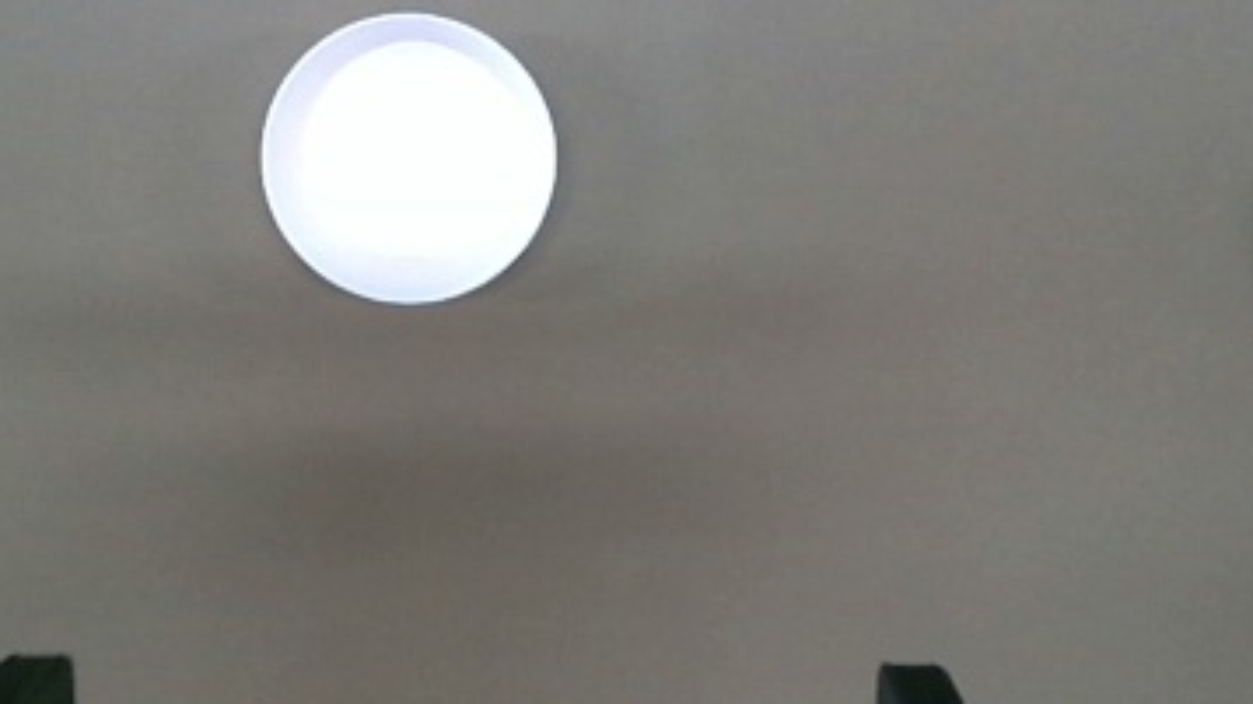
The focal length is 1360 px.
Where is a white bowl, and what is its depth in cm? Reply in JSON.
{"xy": [404, 134], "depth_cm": 59.4}
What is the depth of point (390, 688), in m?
0.628
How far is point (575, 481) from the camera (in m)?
0.622
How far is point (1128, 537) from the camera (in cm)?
64.6
